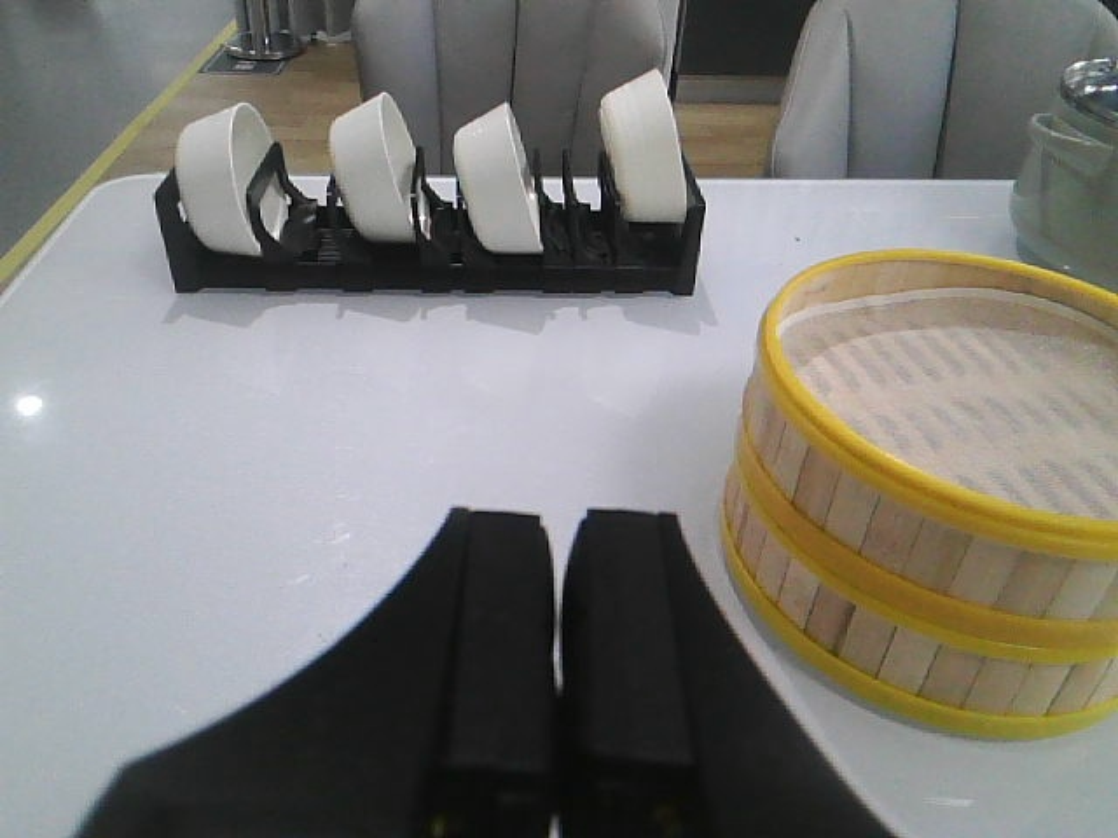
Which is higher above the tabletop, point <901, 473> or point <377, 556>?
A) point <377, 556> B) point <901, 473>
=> B)
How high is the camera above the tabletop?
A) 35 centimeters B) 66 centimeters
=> A)
